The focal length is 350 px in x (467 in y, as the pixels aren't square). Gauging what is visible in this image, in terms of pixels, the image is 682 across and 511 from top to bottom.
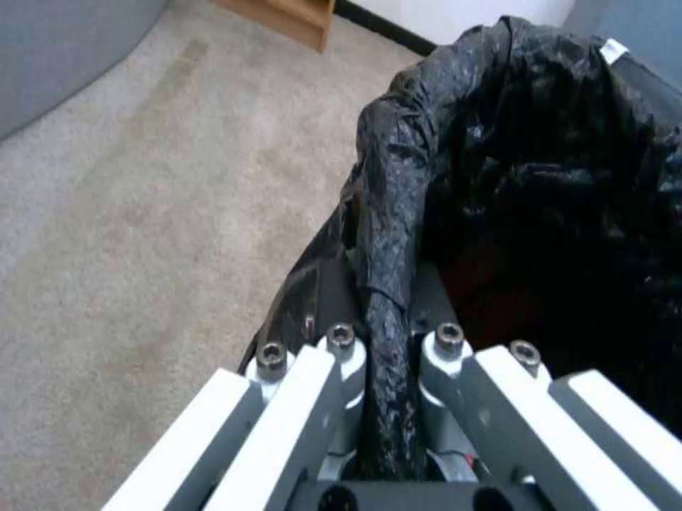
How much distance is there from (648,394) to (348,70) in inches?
37.81

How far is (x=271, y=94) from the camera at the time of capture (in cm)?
81.1

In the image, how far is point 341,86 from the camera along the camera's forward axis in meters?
0.954

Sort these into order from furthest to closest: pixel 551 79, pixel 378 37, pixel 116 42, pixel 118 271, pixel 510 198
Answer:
pixel 378 37 → pixel 116 42 → pixel 118 271 → pixel 510 198 → pixel 551 79

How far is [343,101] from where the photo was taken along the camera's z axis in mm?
914

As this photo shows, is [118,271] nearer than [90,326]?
No

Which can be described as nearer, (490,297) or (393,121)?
(393,121)

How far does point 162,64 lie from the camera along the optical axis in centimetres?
72.8

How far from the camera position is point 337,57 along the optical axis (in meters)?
1.060

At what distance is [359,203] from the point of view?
0.377 feet

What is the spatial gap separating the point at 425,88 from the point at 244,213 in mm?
487

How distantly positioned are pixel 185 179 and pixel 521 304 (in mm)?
525

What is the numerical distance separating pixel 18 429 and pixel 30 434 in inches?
0.46

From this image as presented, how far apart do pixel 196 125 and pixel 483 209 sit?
61.3cm

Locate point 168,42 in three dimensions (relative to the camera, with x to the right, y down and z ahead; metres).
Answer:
(-0.394, -0.359, 0.781)

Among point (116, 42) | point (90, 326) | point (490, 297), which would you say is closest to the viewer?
point (490, 297)

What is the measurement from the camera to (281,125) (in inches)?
29.68

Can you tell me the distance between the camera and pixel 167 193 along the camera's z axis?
543 mm

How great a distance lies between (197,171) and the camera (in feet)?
1.939

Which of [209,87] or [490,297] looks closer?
[490,297]

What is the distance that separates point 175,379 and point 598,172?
0.415 m

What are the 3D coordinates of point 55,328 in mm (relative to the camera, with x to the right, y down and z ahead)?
(-321, 62, 383)

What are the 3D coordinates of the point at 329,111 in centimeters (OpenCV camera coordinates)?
(-3.1, -26.6, 86.1)
